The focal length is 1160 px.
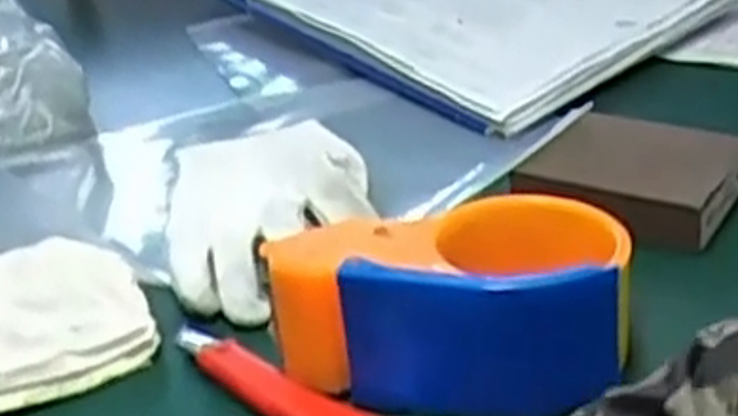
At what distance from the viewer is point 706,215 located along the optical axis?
1.674 feet

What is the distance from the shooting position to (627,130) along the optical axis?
565mm

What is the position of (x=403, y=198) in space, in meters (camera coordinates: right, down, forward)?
(0.019, -0.005, 0.637)

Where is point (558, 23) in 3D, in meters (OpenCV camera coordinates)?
(0.118, -0.114, 0.709)

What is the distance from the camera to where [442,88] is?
2.169ft

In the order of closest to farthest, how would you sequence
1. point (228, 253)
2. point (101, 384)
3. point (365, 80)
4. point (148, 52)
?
1. point (101, 384)
2. point (228, 253)
3. point (365, 80)
4. point (148, 52)

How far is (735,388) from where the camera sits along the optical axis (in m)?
0.281

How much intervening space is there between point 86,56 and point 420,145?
1.547ft

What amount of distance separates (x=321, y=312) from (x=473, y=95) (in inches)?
9.78

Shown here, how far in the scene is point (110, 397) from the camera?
48.7cm

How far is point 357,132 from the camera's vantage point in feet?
2.174

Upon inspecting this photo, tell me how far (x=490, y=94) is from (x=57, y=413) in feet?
0.967

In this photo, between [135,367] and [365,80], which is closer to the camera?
[135,367]

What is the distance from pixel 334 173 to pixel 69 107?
218mm

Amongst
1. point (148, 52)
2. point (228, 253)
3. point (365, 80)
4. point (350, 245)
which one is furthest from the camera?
point (148, 52)

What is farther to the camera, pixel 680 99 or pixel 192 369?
pixel 680 99

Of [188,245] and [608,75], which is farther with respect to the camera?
[608,75]

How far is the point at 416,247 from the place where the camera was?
1.479ft

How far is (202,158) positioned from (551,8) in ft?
0.816

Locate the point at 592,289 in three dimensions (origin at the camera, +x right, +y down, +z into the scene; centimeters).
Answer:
(8.2, 3.0, 42.0)

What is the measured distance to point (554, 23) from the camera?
706 mm

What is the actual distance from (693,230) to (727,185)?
2.7 centimetres

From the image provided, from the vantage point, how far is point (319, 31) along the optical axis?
76.7 cm
